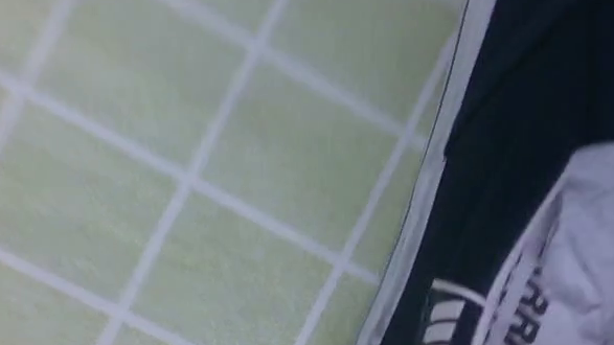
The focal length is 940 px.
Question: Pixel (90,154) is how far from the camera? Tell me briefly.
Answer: From where the picture was taken, pixel (90,154) is about 25 cm away.

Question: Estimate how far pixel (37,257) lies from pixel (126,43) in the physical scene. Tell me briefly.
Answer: A string stretched from pixel (126,43) to pixel (37,257) would measure 6 cm.

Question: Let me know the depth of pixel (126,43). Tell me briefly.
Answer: In camera coordinates, pixel (126,43) has a depth of 25 cm.

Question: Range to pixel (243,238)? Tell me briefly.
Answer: From the lens, pixel (243,238) is about 26 cm away.

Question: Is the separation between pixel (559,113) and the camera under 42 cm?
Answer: yes

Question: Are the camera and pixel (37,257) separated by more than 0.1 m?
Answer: yes

